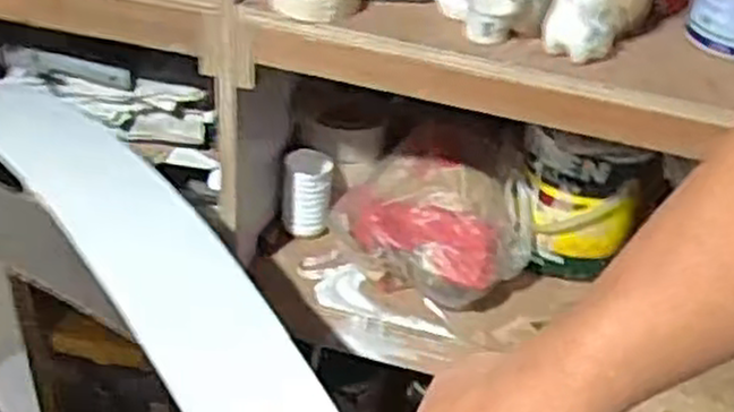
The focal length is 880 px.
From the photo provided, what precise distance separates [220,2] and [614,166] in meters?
0.47

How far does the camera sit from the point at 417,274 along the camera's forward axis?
1028mm

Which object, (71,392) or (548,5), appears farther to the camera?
(71,392)

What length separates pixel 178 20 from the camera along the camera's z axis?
0.93 metres

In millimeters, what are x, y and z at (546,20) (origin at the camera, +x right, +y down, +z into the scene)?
(174, -178, 841)

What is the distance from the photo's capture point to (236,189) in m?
1.10

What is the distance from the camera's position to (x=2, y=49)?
3.498ft

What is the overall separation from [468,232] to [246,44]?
338mm

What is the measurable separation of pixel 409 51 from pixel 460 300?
0.34 m

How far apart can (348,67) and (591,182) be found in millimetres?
344

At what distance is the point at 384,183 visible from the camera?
1090 mm

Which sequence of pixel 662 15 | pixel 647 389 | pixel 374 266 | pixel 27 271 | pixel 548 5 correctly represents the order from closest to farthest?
pixel 647 389
pixel 27 271
pixel 548 5
pixel 662 15
pixel 374 266

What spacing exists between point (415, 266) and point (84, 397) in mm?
476

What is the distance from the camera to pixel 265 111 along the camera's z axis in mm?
1067

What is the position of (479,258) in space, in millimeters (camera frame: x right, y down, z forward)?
(133, 62, 1024)

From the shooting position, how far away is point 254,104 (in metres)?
1.05

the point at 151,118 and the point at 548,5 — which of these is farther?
the point at 151,118

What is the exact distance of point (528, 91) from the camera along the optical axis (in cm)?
82.7

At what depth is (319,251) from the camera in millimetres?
1105

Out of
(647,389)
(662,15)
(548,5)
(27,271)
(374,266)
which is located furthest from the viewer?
(374,266)

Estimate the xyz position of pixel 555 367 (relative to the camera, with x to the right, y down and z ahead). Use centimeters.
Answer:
(8.8, 7.5, 40.2)

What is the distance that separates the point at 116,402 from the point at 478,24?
695mm
